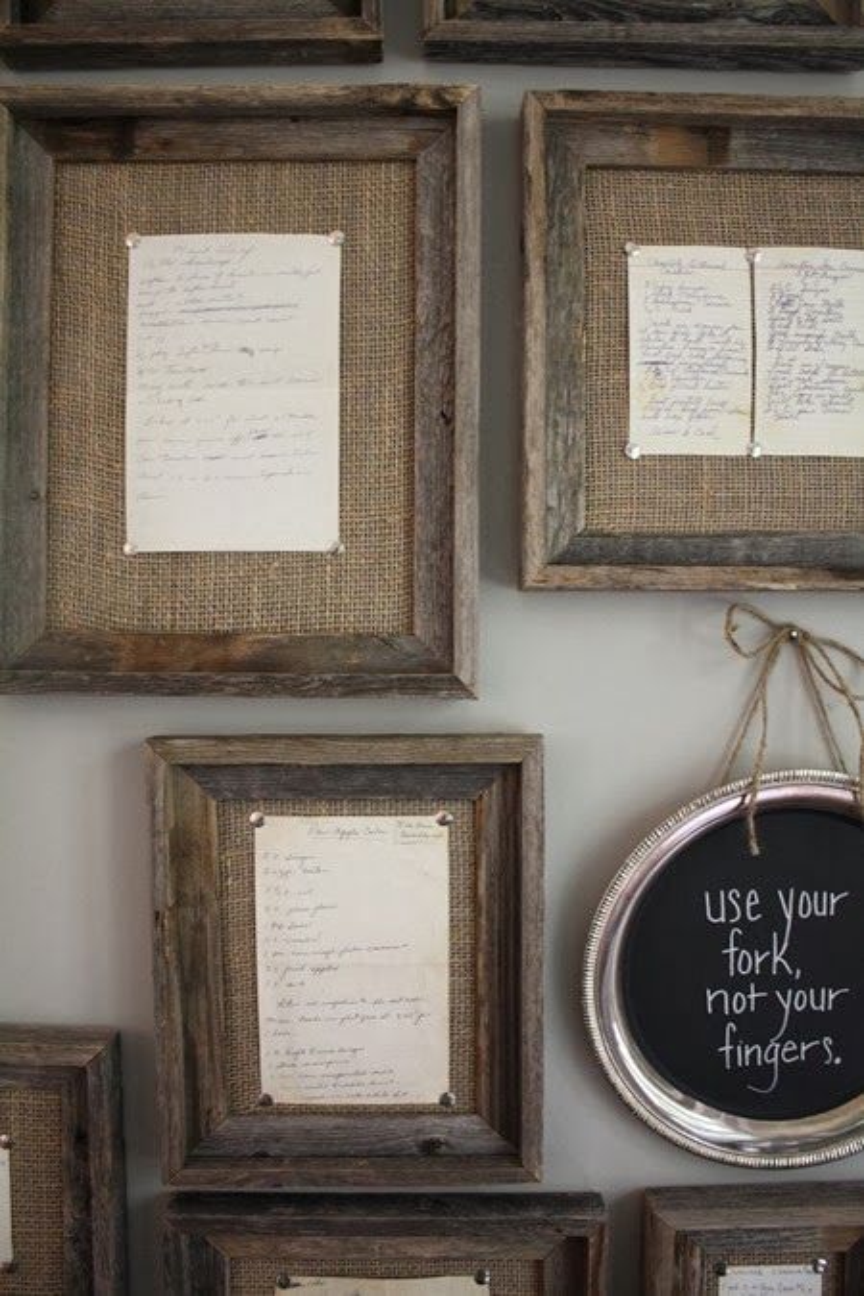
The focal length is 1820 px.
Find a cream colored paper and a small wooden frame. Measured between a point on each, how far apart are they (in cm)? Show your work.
Cream colored paper: pixel (235, 392), depth ≈ 138.2 cm
Small wooden frame: pixel (212, 932), depth ≈ 140.0 cm
Offset across the image ≈ 41.3 cm
Depth offset = 140.0 - 138.2 = 1.8 cm
Total distance = √(offset across the image² + depth offset²) = √(41.3² + 1.8²) = 41.3 cm
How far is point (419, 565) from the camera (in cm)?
137.0
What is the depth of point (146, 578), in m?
1.386
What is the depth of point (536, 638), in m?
1.407
